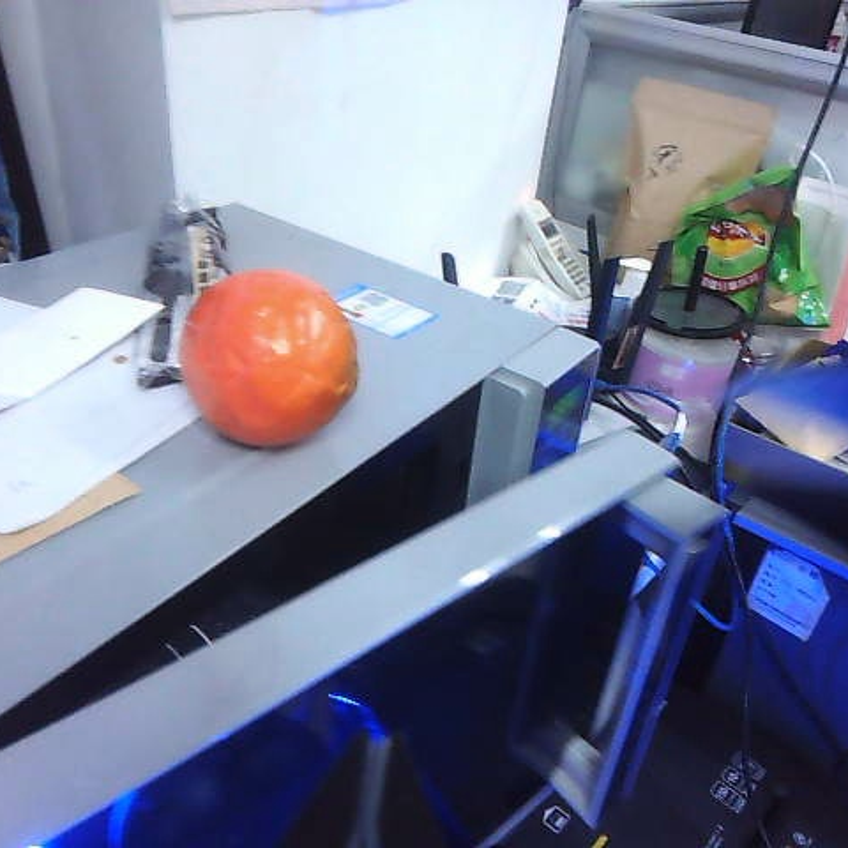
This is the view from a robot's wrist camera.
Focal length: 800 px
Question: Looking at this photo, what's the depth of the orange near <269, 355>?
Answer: Somewhere near 32.2 cm.

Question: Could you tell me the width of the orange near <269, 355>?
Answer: Looks like 7.4 cm.

